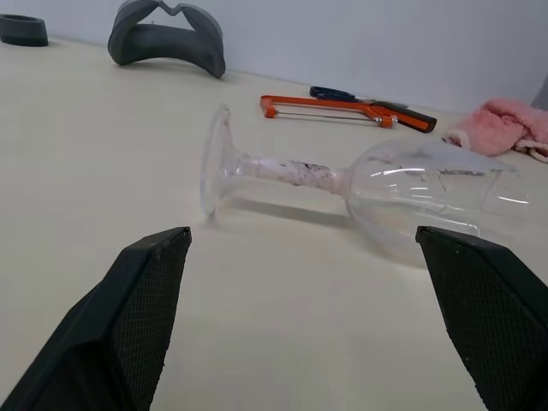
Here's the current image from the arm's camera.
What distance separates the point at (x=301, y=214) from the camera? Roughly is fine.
The estimated depth of the point at (x=301, y=214) from the camera is 24 centimeters.
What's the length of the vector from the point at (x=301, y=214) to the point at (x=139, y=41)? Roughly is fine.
The distance from the point at (x=301, y=214) to the point at (x=139, y=41) is 44 centimeters.
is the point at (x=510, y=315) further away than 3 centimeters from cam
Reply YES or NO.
YES
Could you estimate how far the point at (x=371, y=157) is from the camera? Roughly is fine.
The distance from the camera to the point at (x=371, y=157) is 23 centimeters.
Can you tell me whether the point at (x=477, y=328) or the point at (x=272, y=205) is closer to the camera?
Comparing the point at (x=477, y=328) with the point at (x=272, y=205), the nearer to the camera is the point at (x=477, y=328).
